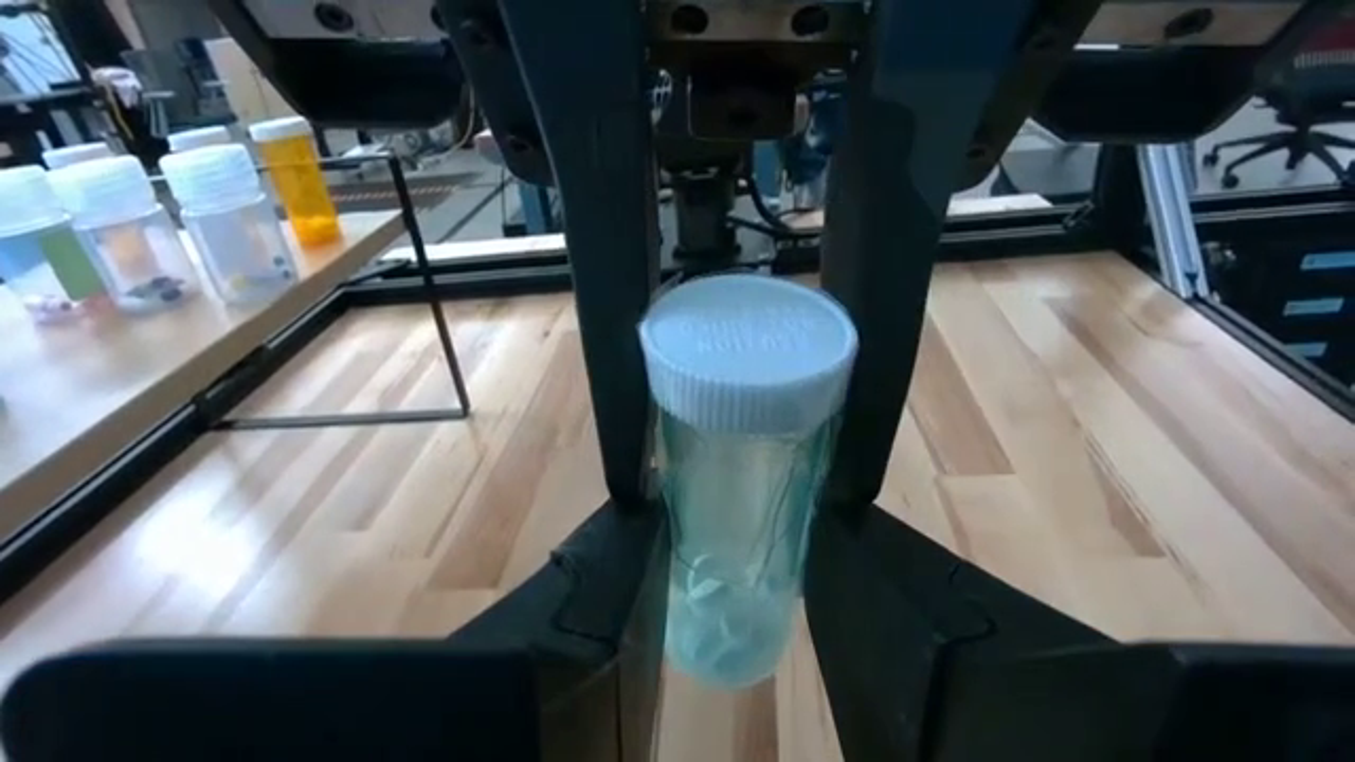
Am I right that the white ribbed cap located at (x=746, y=335) is wider than 60 mm? (Y/N)

N

How far does the camera sit from the white ribbed cap located at (x=746, y=335) in mm?

Maybe 87 mm.

